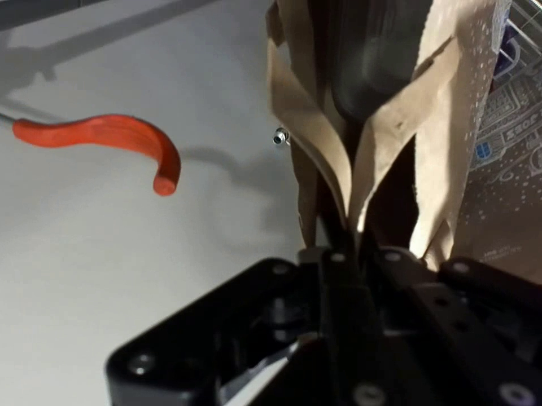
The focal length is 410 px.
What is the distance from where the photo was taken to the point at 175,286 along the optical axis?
62.7 centimetres

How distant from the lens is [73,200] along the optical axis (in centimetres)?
57.7

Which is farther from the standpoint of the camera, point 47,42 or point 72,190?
point 47,42

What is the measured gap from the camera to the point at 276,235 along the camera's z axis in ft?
2.71

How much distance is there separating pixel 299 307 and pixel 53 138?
8.91 inches

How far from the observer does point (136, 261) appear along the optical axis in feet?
1.97

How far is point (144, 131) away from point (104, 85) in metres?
0.49

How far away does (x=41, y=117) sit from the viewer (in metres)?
0.60

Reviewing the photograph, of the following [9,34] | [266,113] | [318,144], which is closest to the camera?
[318,144]

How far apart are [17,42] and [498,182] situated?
69.1 centimetres

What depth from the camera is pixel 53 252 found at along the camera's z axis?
53.0 cm

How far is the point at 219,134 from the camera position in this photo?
0.84m

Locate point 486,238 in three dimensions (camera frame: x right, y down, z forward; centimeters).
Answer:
(22.2, 3.7, 42.7)

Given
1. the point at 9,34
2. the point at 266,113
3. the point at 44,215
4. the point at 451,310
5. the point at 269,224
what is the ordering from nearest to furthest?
the point at 451,310 → the point at 44,215 → the point at 9,34 → the point at 269,224 → the point at 266,113

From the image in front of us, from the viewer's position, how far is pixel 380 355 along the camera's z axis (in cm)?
7.9

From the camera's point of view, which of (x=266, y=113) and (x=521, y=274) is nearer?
(x=521, y=274)

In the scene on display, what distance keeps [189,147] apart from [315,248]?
665 millimetres

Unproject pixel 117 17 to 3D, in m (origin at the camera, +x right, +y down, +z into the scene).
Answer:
(-0.292, -0.353, 0.789)

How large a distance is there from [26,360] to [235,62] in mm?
759

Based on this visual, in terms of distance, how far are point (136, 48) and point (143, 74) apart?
6.0cm

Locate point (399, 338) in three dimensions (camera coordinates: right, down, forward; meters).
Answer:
(0.030, 0.032, 0.096)

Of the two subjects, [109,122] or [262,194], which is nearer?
[109,122]

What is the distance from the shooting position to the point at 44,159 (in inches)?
22.66
